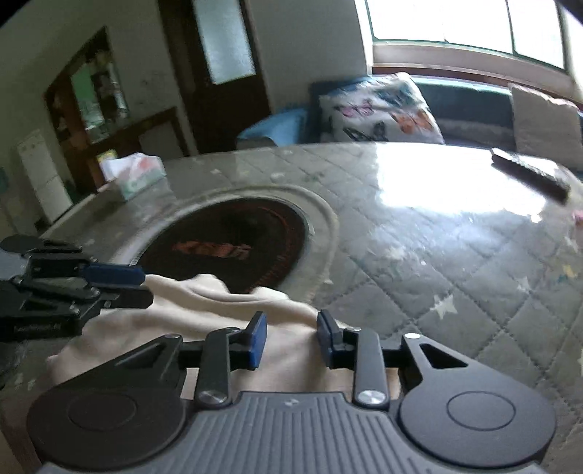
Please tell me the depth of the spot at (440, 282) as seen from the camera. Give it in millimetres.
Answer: 204 mm
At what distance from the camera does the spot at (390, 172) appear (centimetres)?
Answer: 37 cm
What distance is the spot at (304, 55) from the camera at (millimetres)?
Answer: 1548 mm
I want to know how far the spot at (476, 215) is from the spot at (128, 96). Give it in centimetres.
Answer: 321 cm
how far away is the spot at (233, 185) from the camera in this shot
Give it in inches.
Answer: 17 in
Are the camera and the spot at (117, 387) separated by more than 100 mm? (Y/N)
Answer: N
